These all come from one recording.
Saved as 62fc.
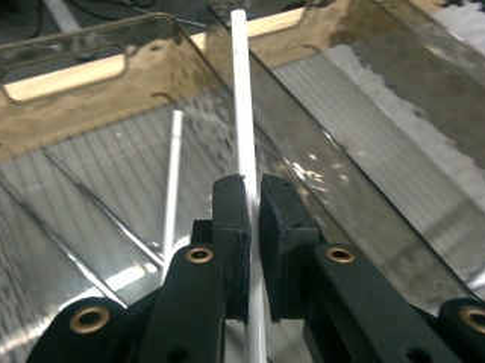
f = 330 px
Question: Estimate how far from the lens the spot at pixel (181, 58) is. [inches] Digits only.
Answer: 9.4

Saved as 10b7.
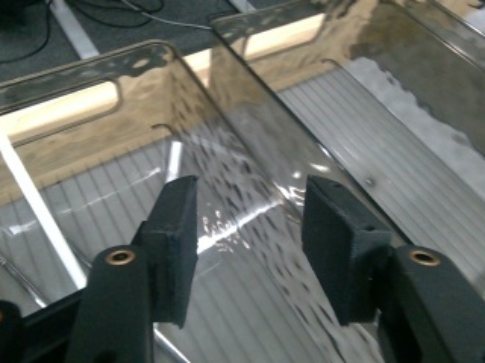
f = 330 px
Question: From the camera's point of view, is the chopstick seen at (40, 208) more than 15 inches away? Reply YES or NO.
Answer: NO.

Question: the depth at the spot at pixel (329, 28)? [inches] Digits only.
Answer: 11.4

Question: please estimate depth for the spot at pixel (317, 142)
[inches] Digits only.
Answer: 6.8

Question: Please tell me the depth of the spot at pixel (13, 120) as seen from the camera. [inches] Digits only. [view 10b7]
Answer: 7.0

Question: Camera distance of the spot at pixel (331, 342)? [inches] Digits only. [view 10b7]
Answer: 7.0

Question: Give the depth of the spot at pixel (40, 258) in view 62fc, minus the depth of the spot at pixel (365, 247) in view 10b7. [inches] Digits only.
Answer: 4.8

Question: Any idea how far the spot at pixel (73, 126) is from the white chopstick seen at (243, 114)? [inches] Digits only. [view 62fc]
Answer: 7.4

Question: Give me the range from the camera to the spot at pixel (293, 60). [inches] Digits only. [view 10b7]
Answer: 11.7

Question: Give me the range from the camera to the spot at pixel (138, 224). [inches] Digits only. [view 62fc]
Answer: 8.7

